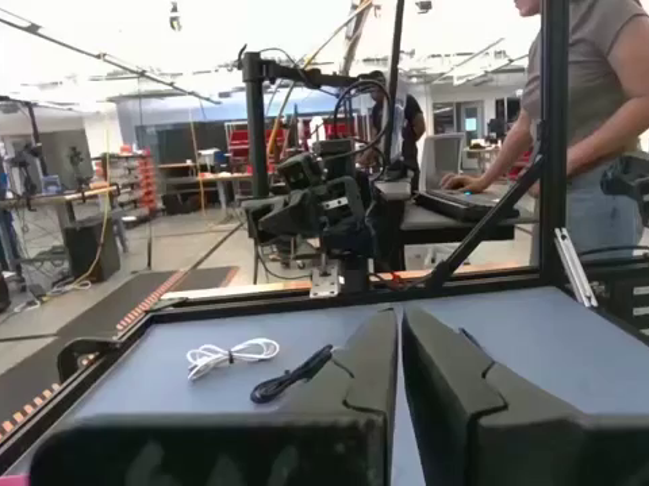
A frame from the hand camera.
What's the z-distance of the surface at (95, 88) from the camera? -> around 456.3 centimeters
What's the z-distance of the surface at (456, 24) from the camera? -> around 401.5 centimeters
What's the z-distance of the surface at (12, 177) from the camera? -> around 391.5 centimeters
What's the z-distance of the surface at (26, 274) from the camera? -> around 369.7 centimeters
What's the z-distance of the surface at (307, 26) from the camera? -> around 423.9 centimeters
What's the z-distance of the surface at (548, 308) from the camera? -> around 60.1 centimeters
